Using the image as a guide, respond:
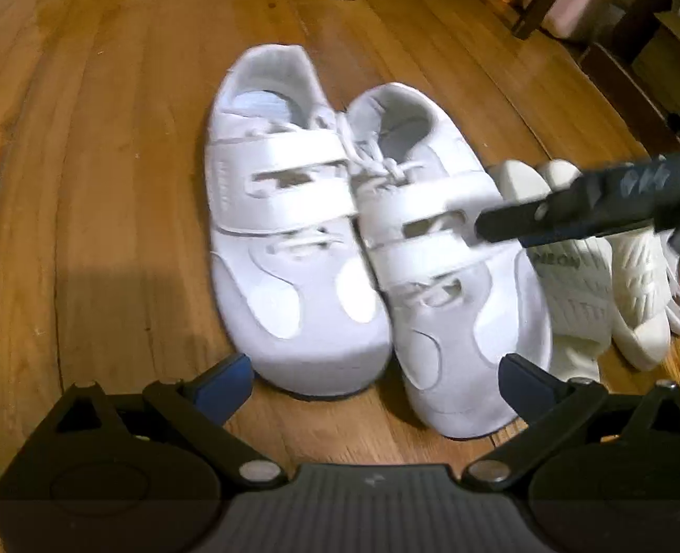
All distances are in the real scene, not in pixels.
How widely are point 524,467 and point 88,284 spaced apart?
27.1 cm

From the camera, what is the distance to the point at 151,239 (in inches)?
10.16

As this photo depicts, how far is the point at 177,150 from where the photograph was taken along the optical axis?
0.30 meters

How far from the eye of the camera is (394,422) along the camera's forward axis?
248 millimetres

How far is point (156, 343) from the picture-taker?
0.23m

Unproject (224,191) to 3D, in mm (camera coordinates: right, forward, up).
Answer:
(-72, 230, 52)

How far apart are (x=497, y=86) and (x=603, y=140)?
0.24 m

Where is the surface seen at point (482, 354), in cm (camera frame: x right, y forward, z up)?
(7.7, 19.8, -4.3)

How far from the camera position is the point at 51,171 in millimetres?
255

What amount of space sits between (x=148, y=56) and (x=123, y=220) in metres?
0.22

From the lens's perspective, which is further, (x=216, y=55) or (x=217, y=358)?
(x=216, y=55)

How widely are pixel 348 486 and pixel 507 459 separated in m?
0.03

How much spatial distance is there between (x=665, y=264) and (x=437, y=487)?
1.336 feet

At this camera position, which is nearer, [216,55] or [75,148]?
[75,148]

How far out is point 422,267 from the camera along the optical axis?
210 millimetres

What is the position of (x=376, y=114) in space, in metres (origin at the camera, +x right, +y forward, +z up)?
(0.025, 0.257, 0.114)

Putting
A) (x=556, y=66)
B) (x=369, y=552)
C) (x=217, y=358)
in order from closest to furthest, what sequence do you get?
(x=369, y=552) → (x=217, y=358) → (x=556, y=66)

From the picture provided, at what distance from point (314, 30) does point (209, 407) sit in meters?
0.49

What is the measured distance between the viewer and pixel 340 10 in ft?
1.59

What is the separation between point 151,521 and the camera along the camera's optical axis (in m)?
0.05

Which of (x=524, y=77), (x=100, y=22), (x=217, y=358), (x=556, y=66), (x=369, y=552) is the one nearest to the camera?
(x=369, y=552)

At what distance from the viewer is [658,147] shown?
1.898 feet

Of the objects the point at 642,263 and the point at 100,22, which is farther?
the point at 100,22
